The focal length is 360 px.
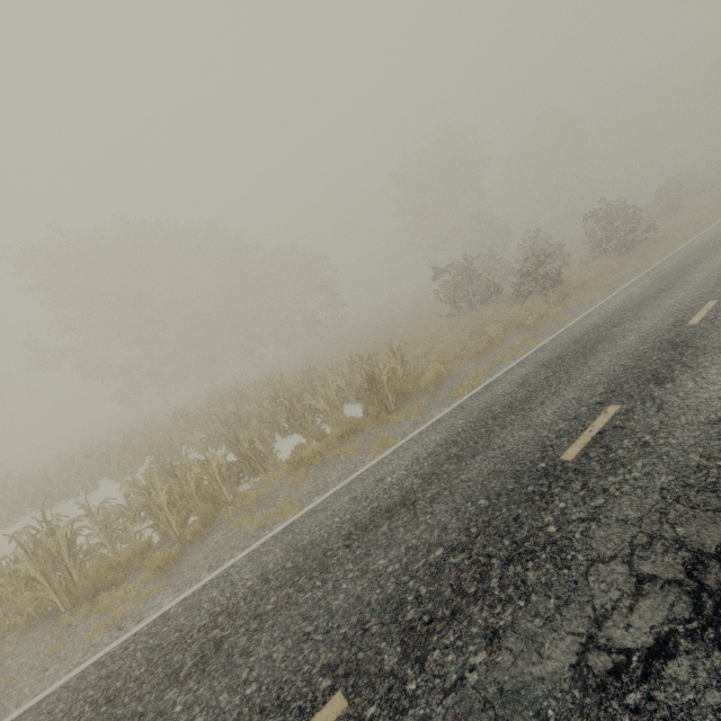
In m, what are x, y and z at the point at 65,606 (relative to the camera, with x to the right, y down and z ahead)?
(-5.75, 4.80, 7.04)

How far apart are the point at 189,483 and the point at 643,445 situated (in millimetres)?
9294

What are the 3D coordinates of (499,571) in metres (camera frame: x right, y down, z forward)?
(1.51, 2.30, 3.92)

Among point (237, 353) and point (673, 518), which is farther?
point (237, 353)

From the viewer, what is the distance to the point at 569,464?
17.0ft

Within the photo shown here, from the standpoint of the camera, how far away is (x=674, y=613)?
117 inches

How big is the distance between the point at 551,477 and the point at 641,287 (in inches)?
462

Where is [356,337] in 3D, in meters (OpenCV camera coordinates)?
(-0.36, -2.08, 32.53)

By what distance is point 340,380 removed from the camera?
1385 cm

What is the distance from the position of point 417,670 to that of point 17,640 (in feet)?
26.3

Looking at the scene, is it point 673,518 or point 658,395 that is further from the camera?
point 658,395

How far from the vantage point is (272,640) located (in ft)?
13.7

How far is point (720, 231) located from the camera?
57.1ft

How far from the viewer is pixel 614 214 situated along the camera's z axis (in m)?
22.0

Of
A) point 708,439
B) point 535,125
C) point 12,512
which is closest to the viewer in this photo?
point 708,439

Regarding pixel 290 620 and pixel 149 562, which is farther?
pixel 149 562

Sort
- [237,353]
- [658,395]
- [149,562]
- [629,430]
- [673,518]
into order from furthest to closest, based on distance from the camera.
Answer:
[237,353], [149,562], [658,395], [629,430], [673,518]

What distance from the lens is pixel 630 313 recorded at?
10633 millimetres

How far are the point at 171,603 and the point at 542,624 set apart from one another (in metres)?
5.49

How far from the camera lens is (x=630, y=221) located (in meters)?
22.7

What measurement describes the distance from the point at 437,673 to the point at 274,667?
1.80m

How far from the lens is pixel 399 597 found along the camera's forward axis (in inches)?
161
